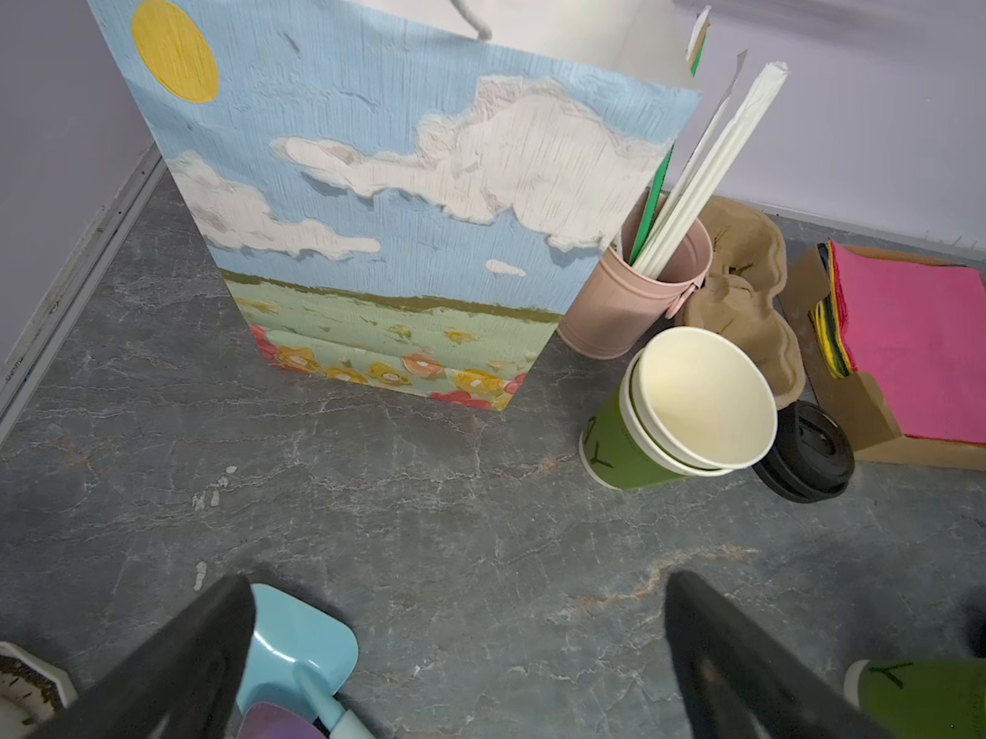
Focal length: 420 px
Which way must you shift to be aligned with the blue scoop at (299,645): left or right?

Hmm, left.

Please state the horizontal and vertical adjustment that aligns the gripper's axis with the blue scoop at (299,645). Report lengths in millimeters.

It's 95 mm left and 185 mm down in the gripper's frame.

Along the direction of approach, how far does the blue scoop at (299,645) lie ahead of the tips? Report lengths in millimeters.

104 mm along the approach axis.

